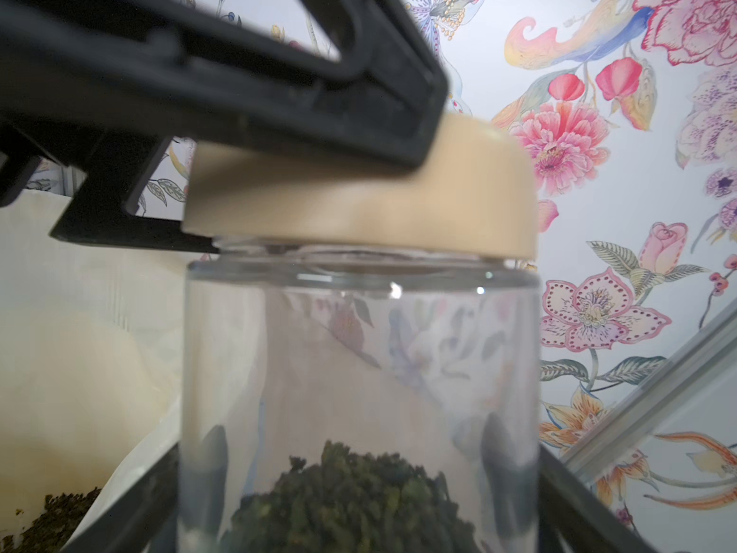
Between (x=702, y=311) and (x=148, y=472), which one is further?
(x=702, y=311)

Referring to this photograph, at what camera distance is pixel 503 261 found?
64mm

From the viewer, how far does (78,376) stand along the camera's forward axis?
0.960 feet

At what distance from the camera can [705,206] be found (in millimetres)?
436

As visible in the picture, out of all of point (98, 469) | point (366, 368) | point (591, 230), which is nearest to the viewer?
point (366, 368)

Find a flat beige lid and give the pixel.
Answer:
(362, 203)

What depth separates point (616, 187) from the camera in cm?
45.4

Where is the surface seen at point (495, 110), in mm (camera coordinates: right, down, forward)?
(181, -222, 458)

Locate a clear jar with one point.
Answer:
[360, 367]

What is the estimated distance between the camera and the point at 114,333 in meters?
0.288

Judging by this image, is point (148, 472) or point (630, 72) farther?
point (630, 72)

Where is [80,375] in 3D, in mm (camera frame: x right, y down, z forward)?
(-274, 88, 293)

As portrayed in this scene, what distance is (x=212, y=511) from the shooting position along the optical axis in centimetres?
6.5

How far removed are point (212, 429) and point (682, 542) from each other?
2.079 feet

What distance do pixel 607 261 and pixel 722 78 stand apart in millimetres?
229

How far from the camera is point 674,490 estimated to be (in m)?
0.470

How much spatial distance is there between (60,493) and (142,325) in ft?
0.666

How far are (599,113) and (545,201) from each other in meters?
0.118

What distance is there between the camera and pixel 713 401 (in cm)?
47.2
